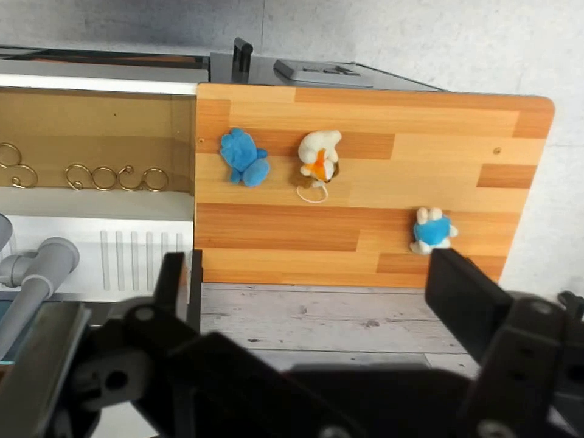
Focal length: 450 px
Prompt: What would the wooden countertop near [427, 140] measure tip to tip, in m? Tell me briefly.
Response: My estimate is 0.416 m.

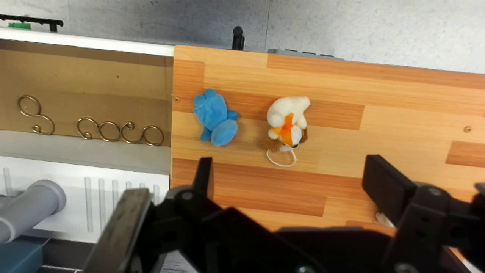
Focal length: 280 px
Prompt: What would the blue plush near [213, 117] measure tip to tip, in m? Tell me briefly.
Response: My estimate is 0.070 m.

